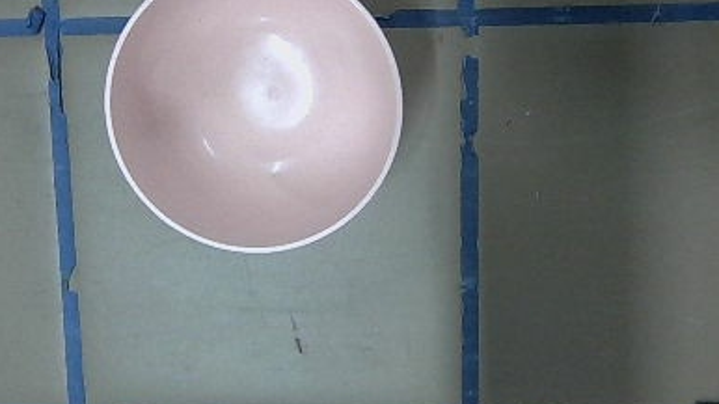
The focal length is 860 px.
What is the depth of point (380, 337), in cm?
51.4
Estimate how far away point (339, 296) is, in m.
0.512
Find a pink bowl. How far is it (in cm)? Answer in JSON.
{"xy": [254, 103], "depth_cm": 48.8}
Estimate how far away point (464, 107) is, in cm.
49.3
